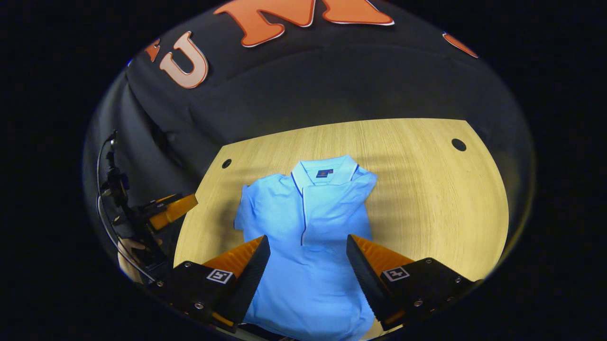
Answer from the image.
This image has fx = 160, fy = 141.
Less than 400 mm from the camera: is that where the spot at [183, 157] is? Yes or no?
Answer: No
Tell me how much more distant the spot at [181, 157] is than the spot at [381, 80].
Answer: Around 294 mm deeper.
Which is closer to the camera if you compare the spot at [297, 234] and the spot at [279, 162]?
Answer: Closer: the spot at [297, 234]
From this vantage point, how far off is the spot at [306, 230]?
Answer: 293 mm, roughly.
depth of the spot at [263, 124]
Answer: Depth: 550 mm.
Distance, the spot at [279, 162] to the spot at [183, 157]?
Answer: 548 mm or so.
